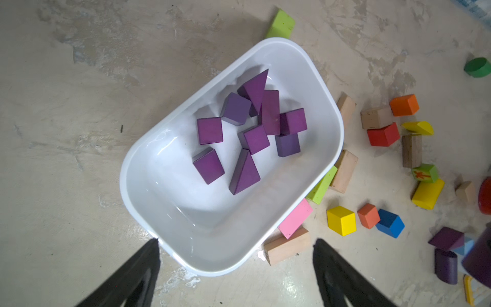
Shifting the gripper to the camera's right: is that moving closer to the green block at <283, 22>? yes
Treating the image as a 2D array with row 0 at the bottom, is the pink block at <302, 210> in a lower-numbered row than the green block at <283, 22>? yes
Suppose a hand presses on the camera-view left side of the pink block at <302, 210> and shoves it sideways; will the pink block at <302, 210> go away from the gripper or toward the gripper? away from the gripper
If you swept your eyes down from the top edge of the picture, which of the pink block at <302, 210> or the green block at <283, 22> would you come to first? the green block
